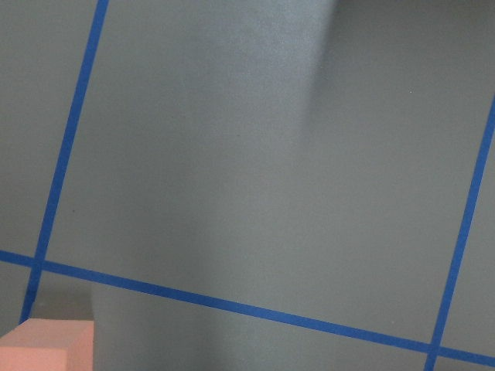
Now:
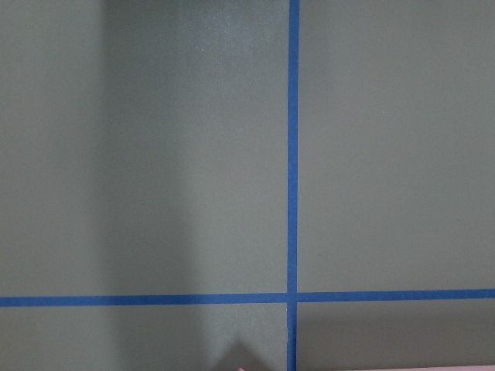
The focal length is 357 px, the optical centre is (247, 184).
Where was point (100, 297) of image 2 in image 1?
[251, 307]
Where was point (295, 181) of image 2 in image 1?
[464, 238]
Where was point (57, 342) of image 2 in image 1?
[197, 342]
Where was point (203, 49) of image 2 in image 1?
[411, 92]
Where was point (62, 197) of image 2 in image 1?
[241, 200]
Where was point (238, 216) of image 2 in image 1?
[403, 259]
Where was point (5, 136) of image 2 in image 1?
[202, 127]
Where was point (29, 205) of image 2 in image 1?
[207, 200]
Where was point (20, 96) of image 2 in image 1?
[227, 91]
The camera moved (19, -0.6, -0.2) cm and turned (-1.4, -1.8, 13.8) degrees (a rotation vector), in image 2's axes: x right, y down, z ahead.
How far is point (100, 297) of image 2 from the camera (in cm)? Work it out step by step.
In image 1: (251, 307)
Lens distortion: small
With the camera's turn undone = (251, 307) rotated by (1.4, 1.8, -13.8) degrees = (290, 292)
Shift in x = 290 - 100 = 190 px
Pixels from centre = 290 - 247 = 43 px
Depth = (focal length * move right - pixels from centre * move ahead) / shift = (357 * 19 - 43 * (-0.2)) / 190 = (6783 - (-8.6)) / 190 = 6791.6 / 190 = 35.7 cm
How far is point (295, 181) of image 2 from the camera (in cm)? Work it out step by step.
In image 1: (464, 238)
Lens distortion: small
With the camera's turn undone = (464, 238) rotated by (1.4, 1.8, -13.8) degrees = (485, 175)
Shift in x = 485 - 295 = 190 px
Pixels from centre = 485 - 247 = 238 px
Depth = (focal length * move right - pixels from centre * move ahead) / shift = (357 * 19 - 238 * (-0.2)) / 190 = (6783 - (-47.6)) / 190 = 6830.6 / 190 = 36.0 cm
